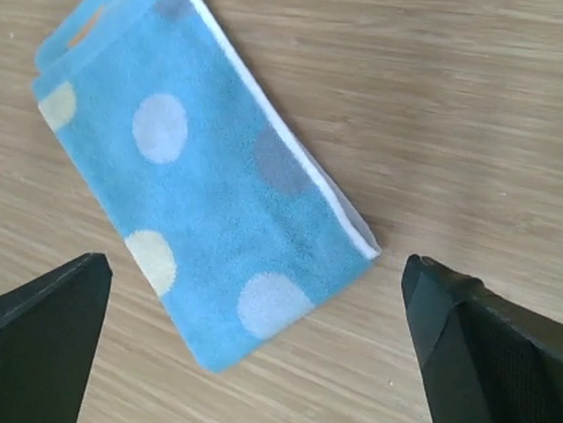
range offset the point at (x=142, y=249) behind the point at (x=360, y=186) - 46 millimeters
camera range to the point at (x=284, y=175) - 300 millimeters
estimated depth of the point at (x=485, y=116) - 265 millimeters
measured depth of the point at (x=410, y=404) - 295 millimeters
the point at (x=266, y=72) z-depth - 317 millimeters
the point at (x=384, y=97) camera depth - 287 millimeters
